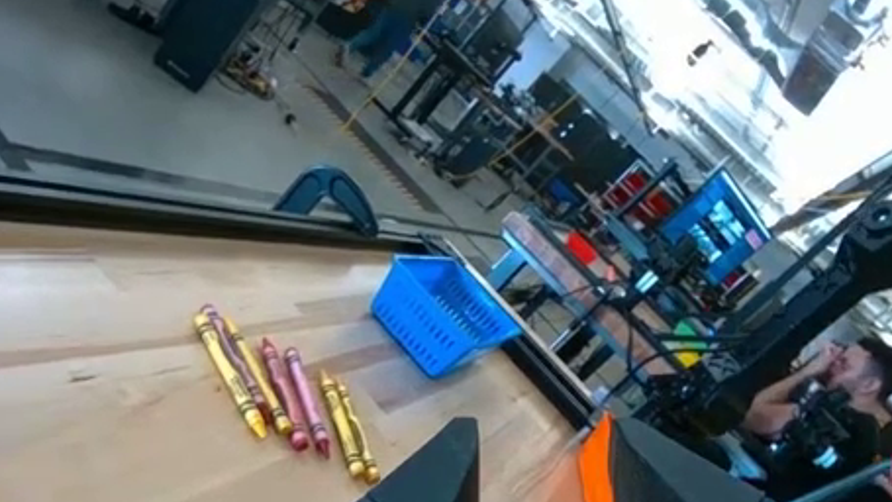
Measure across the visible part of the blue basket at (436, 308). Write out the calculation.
True size ≈ 10.5 cm
Edges: (395, 262), (475, 353)
Size in the image = √((475 − 395)² + (353 − 262)²) = 121 px
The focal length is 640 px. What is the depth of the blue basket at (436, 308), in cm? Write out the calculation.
Distance from the camera = focal length × true size / size in the image = 640 × 10.5 / 121 = 55.5 cm
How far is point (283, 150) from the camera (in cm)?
341.3
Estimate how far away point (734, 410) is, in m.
0.708
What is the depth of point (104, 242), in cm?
37.6
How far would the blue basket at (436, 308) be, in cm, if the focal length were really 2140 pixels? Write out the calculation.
Distance from the camera = focal length × true size / size in the image = 2140 × 10.5 / 121 = 185.7 cm
